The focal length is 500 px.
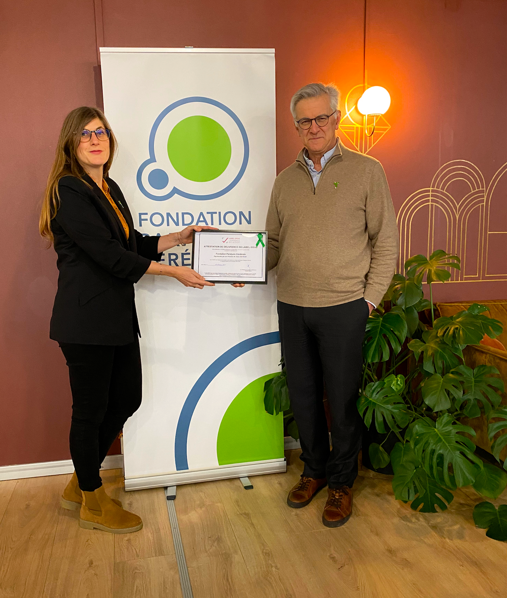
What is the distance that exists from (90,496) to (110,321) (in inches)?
32.9

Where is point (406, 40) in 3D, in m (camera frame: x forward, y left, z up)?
(2.96, -0.90, 1.53)

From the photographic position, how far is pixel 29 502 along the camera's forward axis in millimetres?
2572

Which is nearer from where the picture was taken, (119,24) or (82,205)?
(82,205)

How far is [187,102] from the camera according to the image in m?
2.46

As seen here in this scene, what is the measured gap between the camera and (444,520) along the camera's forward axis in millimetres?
2299

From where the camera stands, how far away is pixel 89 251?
6.64ft

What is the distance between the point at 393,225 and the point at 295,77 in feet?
3.83

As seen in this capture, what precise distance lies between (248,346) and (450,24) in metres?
2.27

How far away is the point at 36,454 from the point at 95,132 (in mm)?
1857

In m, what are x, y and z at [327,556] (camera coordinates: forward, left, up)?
(2.07, -0.31, -1.06)

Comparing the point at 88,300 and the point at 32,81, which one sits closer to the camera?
the point at 88,300

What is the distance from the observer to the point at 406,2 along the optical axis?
292 cm

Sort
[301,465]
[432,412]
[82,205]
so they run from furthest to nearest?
[301,465] → [432,412] → [82,205]

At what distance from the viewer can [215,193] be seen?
8.35ft

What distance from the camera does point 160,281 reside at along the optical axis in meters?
2.54

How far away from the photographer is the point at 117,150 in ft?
7.98

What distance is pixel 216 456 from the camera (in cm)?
272

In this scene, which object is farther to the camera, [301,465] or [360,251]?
[301,465]

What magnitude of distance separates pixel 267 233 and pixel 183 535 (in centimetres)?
146

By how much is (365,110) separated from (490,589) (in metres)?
2.39

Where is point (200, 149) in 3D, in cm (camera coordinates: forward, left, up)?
(251, 27, 75)

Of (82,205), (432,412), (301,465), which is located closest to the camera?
(82,205)
